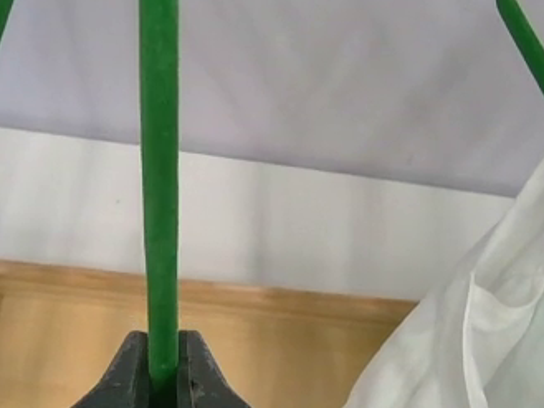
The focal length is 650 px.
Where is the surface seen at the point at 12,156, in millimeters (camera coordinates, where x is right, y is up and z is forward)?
(-282, 53, 680)

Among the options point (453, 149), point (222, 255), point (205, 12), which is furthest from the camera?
point (453, 149)

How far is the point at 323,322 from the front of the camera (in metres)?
0.629

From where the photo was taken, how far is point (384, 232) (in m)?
0.713

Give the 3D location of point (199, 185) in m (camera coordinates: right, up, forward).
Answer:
(-0.080, 0.019, 0.703)

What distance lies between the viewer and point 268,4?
564 millimetres

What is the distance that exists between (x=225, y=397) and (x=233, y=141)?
2.054ft

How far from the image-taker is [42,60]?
0.624 metres

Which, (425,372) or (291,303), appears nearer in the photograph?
(425,372)

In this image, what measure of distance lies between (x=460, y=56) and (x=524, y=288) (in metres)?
0.309

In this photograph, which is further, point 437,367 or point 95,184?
point 95,184

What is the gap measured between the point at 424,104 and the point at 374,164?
0.335 ft

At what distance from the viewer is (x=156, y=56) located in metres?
0.094

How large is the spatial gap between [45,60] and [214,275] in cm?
27.0

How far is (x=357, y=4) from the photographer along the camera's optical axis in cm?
56.2

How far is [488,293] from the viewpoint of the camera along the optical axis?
1.193 feet

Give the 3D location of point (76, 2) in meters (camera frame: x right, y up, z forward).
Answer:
(-0.172, 0.178, 0.566)

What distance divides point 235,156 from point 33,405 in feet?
1.135

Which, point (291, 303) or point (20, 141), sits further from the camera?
point (20, 141)

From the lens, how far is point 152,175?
4.04 inches

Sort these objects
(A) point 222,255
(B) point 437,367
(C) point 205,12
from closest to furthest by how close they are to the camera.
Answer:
(B) point 437,367 → (C) point 205,12 → (A) point 222,255

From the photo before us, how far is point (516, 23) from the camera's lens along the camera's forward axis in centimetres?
36.6
